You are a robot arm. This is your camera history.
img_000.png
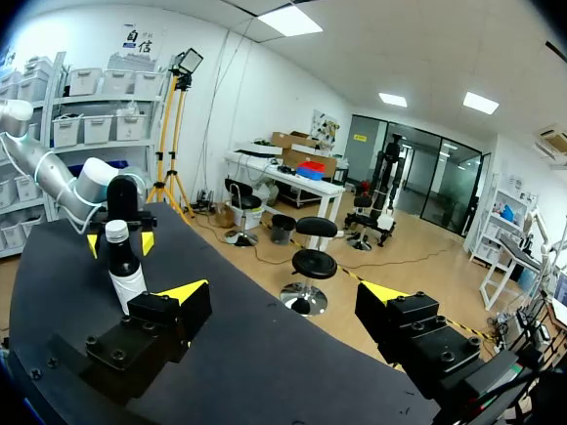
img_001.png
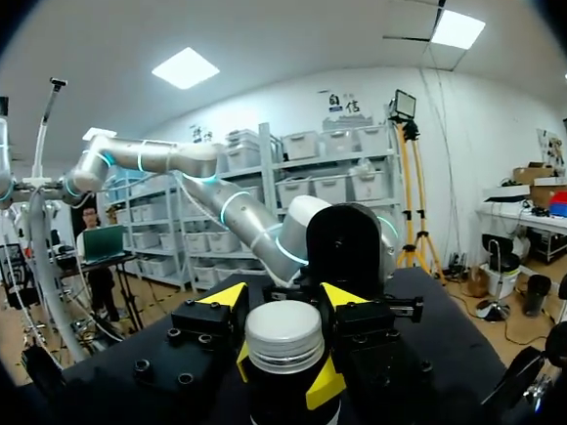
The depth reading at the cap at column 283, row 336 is 8 centimeters.
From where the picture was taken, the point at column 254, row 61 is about 188 centimeters away.
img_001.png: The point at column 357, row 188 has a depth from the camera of 164 centimeters.
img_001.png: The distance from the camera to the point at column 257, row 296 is 53 centimeters.
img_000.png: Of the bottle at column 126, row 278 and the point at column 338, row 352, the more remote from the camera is the point at column 338, row 352.
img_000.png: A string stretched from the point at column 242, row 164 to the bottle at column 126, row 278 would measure 222 centimeters.
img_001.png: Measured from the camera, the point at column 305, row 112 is 226 centimeters away.
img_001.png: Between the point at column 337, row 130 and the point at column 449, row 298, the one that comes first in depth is the point at column 449, row 298.
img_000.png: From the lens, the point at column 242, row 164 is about 236 centimeters away.
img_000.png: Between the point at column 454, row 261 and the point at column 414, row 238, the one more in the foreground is the point at column 454, row 261.
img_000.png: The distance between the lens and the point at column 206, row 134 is 246 centimeters.
